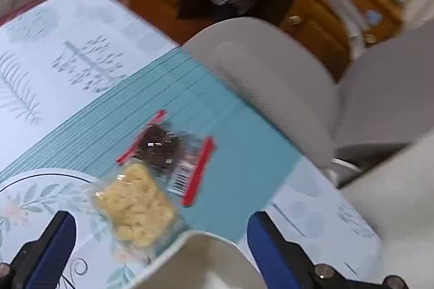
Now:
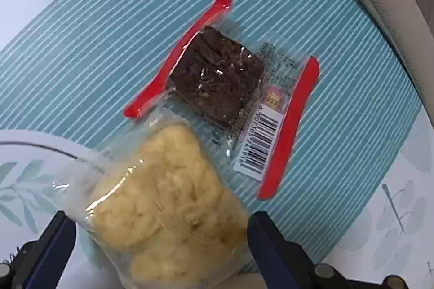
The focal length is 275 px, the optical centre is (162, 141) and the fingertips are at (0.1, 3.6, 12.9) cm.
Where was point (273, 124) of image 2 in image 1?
[188, 170]
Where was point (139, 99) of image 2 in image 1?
[122, 155]
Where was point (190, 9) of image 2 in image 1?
[147, 116]
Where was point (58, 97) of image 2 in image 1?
[83, 154]
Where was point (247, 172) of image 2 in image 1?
[175, 192]
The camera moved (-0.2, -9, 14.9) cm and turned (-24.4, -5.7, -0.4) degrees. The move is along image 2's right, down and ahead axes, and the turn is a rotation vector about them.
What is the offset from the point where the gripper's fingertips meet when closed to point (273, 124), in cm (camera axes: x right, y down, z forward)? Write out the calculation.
In image 1: (188, 170)
Lens distortion: small
With the camera's turn undone = (188, 170) rotated by (24.4, 5.7, 0.4) degrees = (219, 49)
Parallax in y = 49 - 124 = -75 px
Pixels from centre = 49 - 141 = -92 px
Depth = (focal length * move down - pixels from centre * move ahead) / parallax = (275 * (-9) - (-92) * 14.9) / (-75) = (-2475 - (-1370.8)) / (-75) = -1104.2 / (-75) = 14.7 cm
Right of the camera ≈ 6.4 cm
Down from the camera ≈ -1.0 cm
Offset = (right, down, depth) - fingertips = (6.4, -1.0, 14.7) - (0.1, 3.6, 12.9) = (6.3, -4.6, 1.8) cm
Is that point where the fingertips would close? no
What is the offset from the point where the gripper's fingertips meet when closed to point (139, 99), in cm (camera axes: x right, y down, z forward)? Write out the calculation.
In image 1: (122, 155)
Lens distortion: small
With the camera's turn undone = (122, 155) rotated by (24.4, 5.7, 0.4) degrees = (148, 33)
Parallax in y = 33 - 99 = -66 px
Pixels from centre = 33 - 141 = -108 px
Depth = (focal length * move down - pixels from centre * move ahead) / parallax = (275 * (-9) - (-108) * 14.9) / (-66) = (-2475 - (-1609.2)) / (-66) = -865.8 / (-66) = 13.1 cm
Right of the camera = (x - centre x) * depth / focal length = (139 - 162) * 13.1 / 275 = -1.1 cm
Down from the camera = (y - centre y) * depth / focal length = (99 - 141) * 13.1 / 275 = -2.0 cm
Offset = (right, down, depth) - fingertips = (-1.1, -2.0, 13.1) - (0.1, 3.6, 12.9) = (-1.2, -5.6, 0.2) cm
Is that point where the fingertips would close? no
